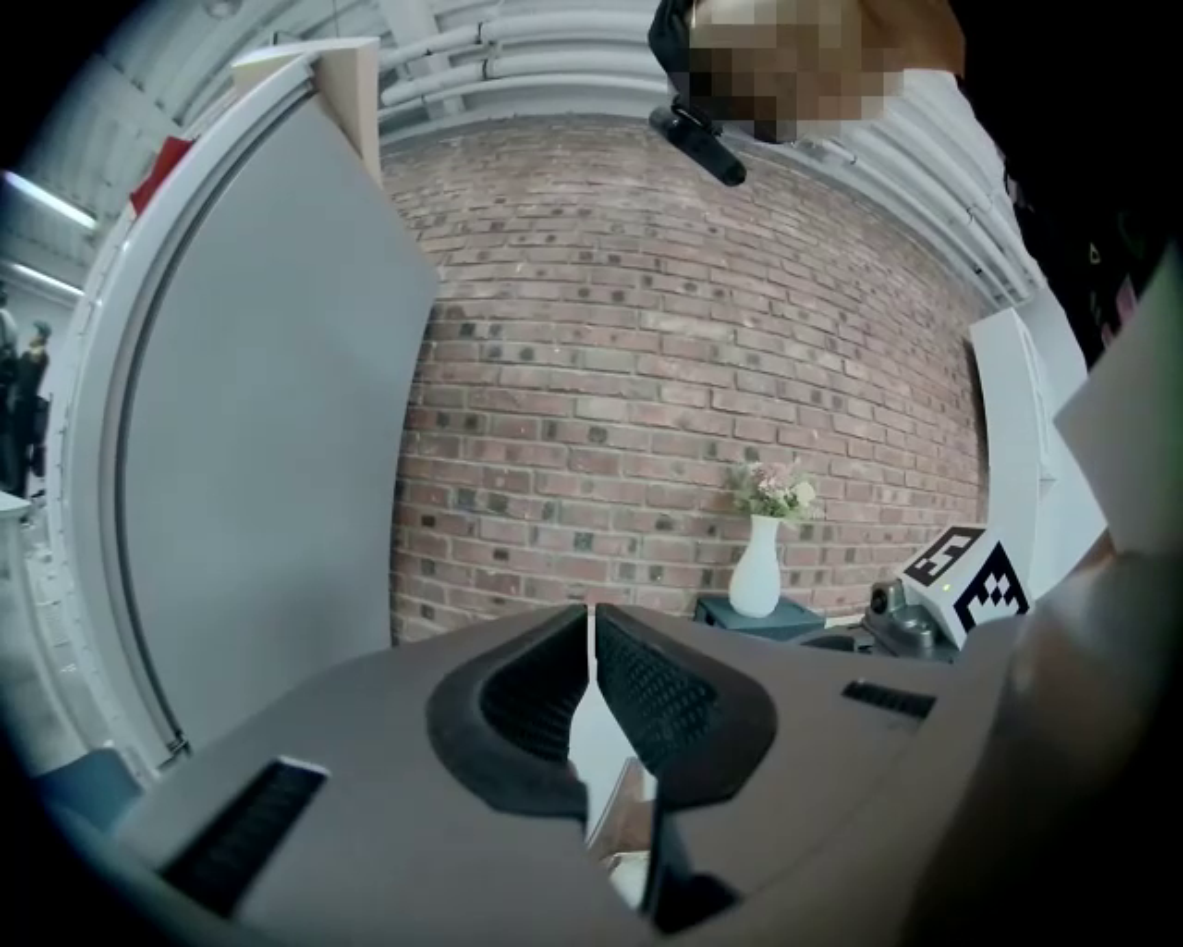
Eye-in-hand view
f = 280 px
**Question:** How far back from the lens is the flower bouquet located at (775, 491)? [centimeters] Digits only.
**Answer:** 46.4

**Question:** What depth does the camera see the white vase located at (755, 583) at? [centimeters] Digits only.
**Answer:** 49.6

